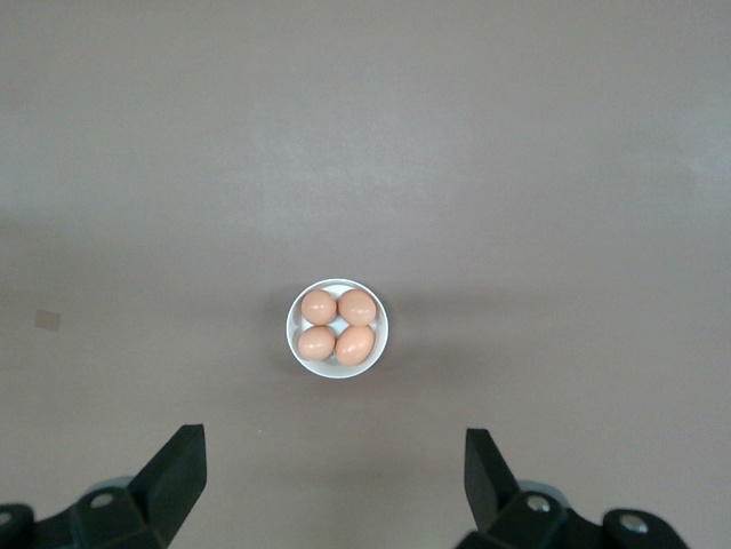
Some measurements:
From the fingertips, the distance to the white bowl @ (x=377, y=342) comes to 371 mm.
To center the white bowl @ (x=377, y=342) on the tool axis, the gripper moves 25 mm to the right and 63 mm down.
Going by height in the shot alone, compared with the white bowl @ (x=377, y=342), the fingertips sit lower.
